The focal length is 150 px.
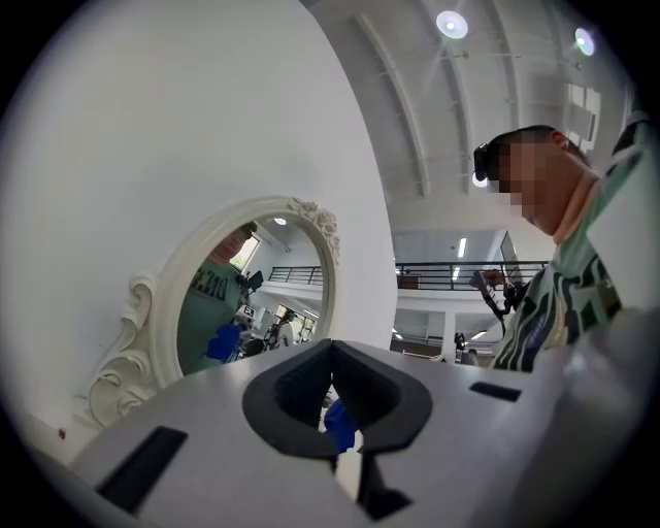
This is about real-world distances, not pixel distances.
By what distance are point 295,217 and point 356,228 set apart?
483mm

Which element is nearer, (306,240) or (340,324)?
(306,240)

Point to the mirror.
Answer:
(248,299)

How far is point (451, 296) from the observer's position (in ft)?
10.651

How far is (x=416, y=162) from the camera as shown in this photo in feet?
13.484

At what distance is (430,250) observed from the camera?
18.654ft

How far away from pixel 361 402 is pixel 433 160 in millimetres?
6124

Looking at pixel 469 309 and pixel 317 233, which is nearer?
pixel 317 233

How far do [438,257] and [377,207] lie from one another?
603.5cm

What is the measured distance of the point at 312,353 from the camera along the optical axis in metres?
0.088

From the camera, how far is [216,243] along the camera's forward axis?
252 mm

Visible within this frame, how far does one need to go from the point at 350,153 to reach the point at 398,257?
616.0 centimetres

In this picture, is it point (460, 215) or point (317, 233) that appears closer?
point (317, 233)

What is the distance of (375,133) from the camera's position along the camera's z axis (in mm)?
3750

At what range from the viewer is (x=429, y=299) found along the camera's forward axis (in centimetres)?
345.8

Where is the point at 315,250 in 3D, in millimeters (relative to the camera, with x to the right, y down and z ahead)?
(-52, -51, 548)

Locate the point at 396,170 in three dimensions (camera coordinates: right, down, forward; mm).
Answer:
(2258, -3181, 4573)

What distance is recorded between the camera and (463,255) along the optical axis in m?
5.169
